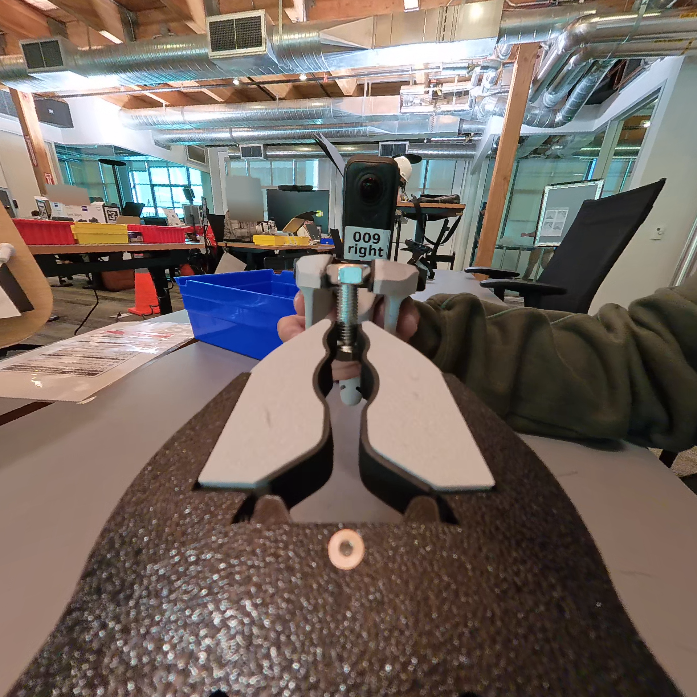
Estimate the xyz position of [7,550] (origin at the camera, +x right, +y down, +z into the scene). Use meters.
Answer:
(-0.194, 0.115, 0.166)

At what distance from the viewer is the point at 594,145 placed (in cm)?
466.4

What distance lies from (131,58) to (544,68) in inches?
176.70

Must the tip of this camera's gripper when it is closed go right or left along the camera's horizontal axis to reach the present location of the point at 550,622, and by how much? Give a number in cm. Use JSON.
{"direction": "right", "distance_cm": 2.9}

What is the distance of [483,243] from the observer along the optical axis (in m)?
3.629

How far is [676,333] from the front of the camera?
9.86 inches

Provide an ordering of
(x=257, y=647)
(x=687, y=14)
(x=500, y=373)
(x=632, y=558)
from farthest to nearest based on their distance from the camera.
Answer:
(x=687, y=14)
(x=500, y=373)
(x=632, y=558)
(x=257, y=647)

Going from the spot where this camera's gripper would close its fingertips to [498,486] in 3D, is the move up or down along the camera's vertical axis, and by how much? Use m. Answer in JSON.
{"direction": "down", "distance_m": 0.040}

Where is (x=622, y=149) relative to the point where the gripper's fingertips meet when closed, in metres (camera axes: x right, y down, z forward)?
(3.690, -2.671, 3.796)

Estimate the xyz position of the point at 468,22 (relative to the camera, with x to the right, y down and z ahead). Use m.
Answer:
(1.088, -2.947, 2.645)

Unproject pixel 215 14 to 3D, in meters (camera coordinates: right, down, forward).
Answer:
(-1.591, -3.992, 3.497)

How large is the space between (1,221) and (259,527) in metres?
0.373

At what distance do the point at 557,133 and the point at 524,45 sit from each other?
1.678m

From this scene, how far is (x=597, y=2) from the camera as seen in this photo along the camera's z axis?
2471 millimetres

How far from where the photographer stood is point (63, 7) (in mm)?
3211

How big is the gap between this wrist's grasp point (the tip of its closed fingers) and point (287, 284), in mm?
493

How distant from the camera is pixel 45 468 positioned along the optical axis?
223mm

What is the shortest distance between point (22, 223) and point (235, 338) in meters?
1.545

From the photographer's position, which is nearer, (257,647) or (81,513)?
(257,647)

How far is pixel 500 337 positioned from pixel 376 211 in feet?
0.515

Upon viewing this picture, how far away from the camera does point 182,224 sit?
4.810 m

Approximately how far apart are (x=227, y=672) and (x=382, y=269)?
0.418 ft

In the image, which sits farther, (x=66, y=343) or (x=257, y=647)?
(x=66, y=343)

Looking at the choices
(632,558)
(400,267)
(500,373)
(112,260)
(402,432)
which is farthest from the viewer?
(112,260)

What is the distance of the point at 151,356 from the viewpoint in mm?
424

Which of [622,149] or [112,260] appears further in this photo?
[622,149]

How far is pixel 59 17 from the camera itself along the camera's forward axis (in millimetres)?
3939
